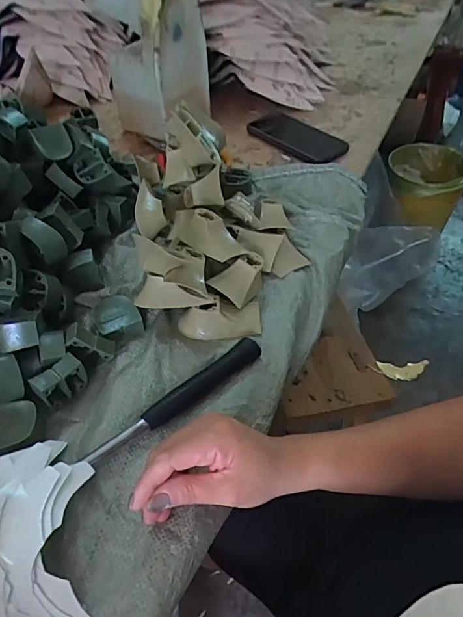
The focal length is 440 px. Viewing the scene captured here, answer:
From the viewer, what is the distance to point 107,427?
0.370 metres

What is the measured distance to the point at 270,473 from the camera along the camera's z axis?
32.0cm

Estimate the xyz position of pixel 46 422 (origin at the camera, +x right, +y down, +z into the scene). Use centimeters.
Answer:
(-16.8, 10.4, 38.4)

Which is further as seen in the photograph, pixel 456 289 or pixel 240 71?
pixel 456 289

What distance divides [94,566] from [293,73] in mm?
840

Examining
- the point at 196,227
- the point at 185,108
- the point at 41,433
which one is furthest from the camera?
the point at 185,108

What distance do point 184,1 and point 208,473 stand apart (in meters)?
0.652

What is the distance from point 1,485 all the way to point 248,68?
30.73 inches

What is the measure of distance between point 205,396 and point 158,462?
0.362 ft

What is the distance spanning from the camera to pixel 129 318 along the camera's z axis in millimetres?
453

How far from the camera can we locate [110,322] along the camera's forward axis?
0.449 m

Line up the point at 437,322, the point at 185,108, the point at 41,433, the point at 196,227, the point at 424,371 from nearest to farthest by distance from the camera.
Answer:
1. the point at 41,433
2. the point at 196,227
3. the point at 185,108
4. the point at 424,371
5. the point at 437,322

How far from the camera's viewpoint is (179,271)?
0.442m

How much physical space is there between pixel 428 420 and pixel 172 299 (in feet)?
0.859

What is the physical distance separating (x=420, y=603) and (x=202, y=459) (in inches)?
6.08

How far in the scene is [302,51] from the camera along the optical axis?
0.907 metres

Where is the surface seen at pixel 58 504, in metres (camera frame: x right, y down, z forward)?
(-0.125, 0.141, 0.298)

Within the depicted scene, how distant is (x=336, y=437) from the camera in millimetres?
362

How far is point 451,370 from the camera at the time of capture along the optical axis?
51.98 inches

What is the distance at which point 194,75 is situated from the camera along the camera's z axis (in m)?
0.736

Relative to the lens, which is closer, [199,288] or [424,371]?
[199,288]

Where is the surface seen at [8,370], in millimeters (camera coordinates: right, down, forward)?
(-192, 54, 368)
